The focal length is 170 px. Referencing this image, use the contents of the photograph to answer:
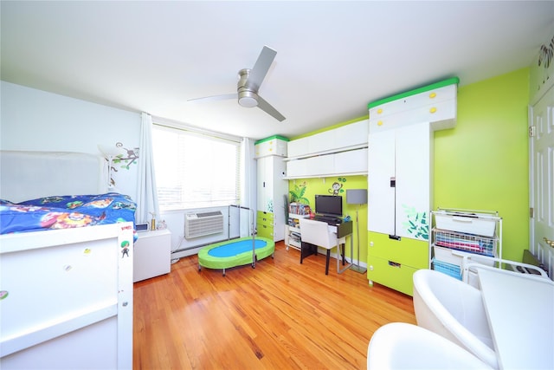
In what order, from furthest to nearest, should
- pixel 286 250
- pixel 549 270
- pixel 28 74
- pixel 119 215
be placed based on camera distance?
pixel 286 250 > pixel 28 74 > pixel 549 270 > pixel 119 215

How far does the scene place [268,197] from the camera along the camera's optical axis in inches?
149

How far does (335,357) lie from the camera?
1329mm

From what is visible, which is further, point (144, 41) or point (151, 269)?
point (151, 269)

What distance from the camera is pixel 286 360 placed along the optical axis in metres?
1.31

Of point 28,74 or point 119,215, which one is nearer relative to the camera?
point 119,215

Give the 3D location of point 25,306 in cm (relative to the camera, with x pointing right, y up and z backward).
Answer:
(-100, -48, -68)

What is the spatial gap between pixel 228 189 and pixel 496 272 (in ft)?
12.2

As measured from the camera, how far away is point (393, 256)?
2.10 meters

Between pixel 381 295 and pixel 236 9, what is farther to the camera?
pixel 381 295

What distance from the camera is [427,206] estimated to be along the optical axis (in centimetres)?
187

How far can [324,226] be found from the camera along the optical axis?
2.51m

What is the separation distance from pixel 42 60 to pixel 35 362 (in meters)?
2.36

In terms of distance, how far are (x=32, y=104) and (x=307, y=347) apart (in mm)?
3894

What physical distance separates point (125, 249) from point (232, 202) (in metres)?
2.99

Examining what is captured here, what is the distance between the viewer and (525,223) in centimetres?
167

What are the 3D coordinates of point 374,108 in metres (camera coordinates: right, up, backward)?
(1.27, 1.00, -2.25)

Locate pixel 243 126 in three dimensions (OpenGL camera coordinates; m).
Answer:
(-0.61, 1.08, -3.16)

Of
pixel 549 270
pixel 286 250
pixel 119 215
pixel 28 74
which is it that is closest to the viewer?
pixel 119 215

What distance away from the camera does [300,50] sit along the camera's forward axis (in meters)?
1.46

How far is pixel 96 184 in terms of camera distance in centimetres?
220

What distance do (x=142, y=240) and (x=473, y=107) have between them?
4414 millimetres

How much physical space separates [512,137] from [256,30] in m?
2.64
